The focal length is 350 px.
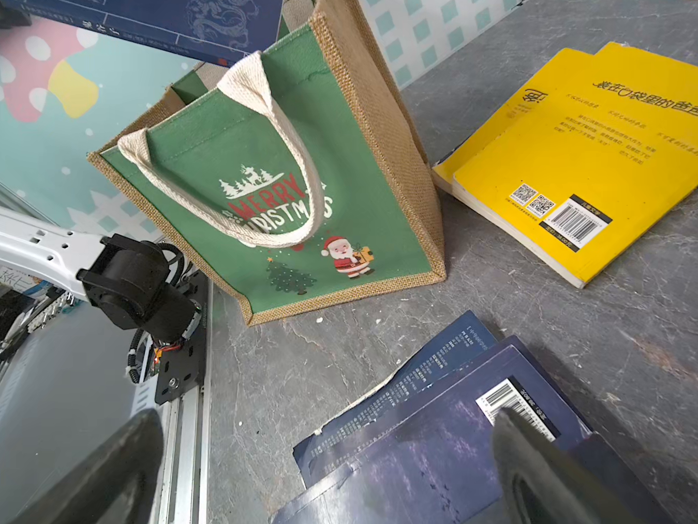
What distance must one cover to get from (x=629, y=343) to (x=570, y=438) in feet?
0.300

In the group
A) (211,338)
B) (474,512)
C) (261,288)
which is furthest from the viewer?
(211,338)

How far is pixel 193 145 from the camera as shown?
0.874ft

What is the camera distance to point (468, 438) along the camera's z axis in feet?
0.757

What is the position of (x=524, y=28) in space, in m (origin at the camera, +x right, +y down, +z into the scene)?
(0.278, -0.347, 0.548)

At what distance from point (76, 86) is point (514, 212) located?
67.2 centimetres

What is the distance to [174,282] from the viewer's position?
0.546m

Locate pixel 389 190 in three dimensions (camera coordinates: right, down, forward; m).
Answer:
(0.033, -0.056, 0.289)

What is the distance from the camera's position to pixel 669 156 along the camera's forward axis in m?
0.291

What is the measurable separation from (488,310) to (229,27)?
0.300 metres

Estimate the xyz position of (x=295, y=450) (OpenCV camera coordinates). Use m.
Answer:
(-0.045, 0.142, 0.291)

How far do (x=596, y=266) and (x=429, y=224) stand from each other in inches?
5.18

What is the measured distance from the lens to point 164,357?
0.462 metres

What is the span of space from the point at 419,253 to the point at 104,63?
22.80 inches

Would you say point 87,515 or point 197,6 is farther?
point 197,6

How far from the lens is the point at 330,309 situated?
15.59 inches

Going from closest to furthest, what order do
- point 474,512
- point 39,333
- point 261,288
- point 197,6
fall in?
point 474,512
point 197,6
point 261,288
point 39,333

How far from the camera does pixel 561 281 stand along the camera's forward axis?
299 millimetres

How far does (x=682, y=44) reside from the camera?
385mm

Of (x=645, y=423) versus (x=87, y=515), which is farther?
(x=645, y=423)

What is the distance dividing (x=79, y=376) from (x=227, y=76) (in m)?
0.561

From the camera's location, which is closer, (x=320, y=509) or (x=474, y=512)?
(x=474, y=512)

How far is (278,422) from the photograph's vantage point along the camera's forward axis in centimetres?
34.2
